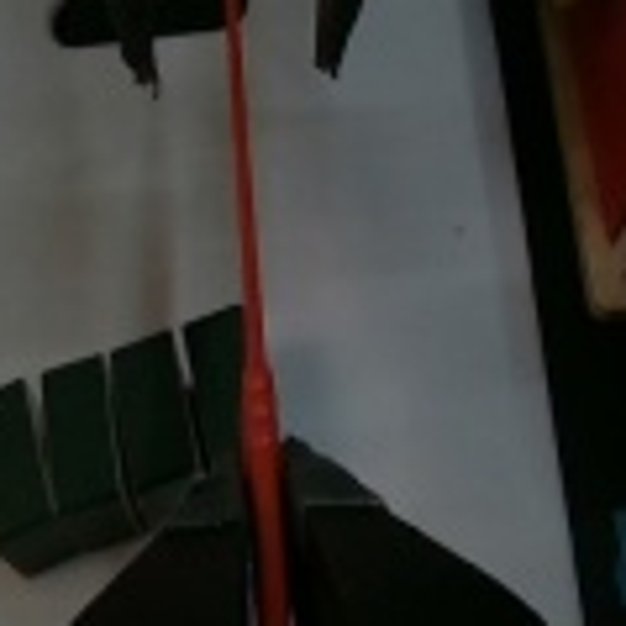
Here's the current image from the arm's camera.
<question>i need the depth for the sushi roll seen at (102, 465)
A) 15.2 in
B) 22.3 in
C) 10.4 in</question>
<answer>C)</answer>
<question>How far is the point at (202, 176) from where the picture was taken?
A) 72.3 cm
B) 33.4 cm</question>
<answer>B)</answer>
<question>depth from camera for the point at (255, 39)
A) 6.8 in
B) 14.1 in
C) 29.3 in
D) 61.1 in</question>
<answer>B)</answer>
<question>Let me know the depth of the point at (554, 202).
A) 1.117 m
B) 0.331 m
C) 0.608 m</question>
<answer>B)</answer>
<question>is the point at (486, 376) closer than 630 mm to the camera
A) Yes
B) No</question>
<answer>A)</answer>
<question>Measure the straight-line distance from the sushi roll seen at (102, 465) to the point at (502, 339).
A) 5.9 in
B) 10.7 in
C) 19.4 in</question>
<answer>A)</answer>
